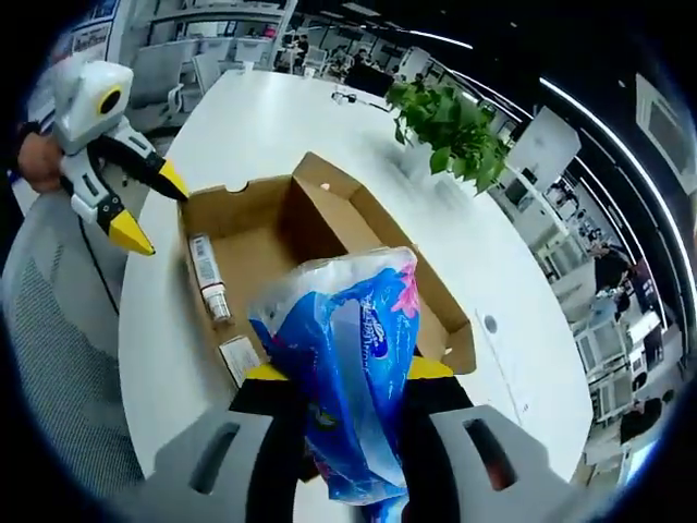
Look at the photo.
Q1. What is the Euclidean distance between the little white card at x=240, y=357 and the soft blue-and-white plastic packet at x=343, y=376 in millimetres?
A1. They're about 134 mm apart.

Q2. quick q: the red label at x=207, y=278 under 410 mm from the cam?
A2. Yes

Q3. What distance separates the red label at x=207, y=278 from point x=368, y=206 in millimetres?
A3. Roughly 278 mm.

